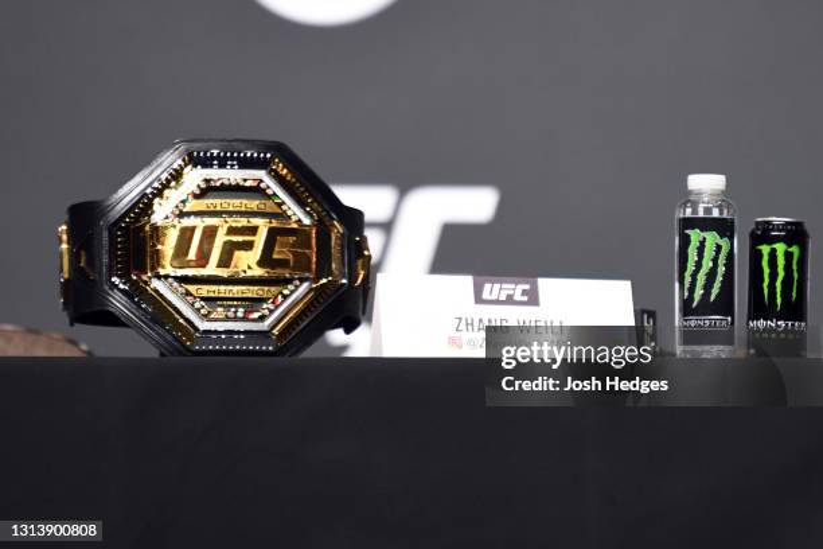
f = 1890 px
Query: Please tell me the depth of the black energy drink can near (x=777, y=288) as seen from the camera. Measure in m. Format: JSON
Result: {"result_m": 2.153}
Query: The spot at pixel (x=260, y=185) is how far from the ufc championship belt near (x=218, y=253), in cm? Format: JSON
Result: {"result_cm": 9.7}
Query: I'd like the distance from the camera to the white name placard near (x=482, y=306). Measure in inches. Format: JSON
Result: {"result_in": 86.6}
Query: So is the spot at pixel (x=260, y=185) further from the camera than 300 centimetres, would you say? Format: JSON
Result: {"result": false}
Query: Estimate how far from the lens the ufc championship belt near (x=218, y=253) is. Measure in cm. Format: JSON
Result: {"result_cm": 208.9}
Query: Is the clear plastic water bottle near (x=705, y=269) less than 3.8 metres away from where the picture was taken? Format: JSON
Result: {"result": true}
